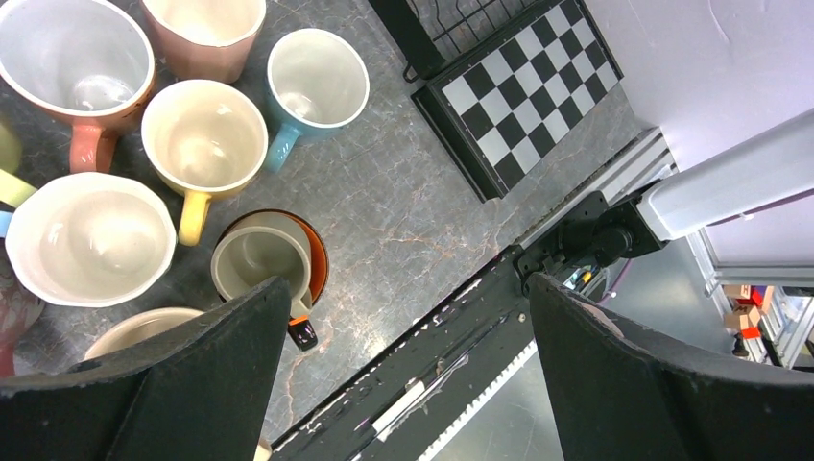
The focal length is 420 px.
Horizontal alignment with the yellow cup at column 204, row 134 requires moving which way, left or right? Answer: left
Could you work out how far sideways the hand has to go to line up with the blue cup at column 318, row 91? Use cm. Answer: left by 9
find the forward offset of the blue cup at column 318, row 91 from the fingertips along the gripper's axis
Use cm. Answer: 28
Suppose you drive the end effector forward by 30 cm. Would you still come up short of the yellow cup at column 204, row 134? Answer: nope
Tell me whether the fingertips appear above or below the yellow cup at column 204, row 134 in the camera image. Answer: below
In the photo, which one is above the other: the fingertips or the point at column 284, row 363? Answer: the fingertips
